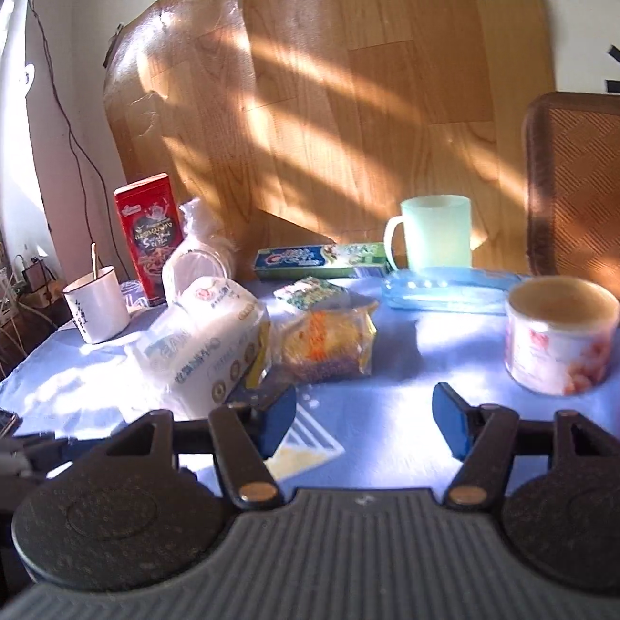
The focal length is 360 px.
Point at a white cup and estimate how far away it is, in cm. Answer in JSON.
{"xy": [98, 306], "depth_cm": 39.1}
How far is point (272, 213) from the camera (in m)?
0.552
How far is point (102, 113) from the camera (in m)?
0.508
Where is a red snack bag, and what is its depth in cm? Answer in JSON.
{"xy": [145, 203], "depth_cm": 43.6}
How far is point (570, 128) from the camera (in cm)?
34.5
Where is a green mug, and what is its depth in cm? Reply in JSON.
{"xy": [437, 222], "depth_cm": 37.2}
